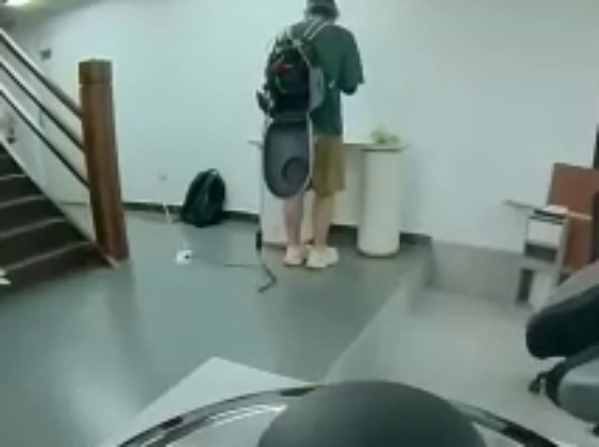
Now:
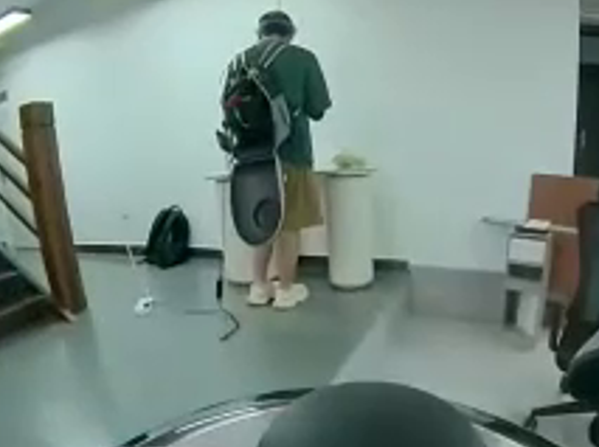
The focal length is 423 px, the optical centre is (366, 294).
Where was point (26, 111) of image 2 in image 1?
[86, 67]
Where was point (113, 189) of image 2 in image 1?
[154, 149]
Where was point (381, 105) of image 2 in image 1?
[415, 84]
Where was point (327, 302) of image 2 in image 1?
[354, 266]
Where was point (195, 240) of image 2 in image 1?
[231, 203]
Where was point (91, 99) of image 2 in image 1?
[136, 60]
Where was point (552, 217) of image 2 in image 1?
[570, 204]
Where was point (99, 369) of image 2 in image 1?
[137, 316]
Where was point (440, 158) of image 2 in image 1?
[469, 141]
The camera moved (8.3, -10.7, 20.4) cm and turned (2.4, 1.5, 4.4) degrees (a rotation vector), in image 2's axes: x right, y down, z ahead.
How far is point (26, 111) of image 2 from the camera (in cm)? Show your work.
In image 1: (86, 67)
Lens distortion: too large to triangulate
Depth by eye ≈ 191.0 cm
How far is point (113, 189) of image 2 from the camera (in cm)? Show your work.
In image 1: (154, 149)
Lens distortion: too large to triangulate
Depth by eye ≈ 348.2 cm
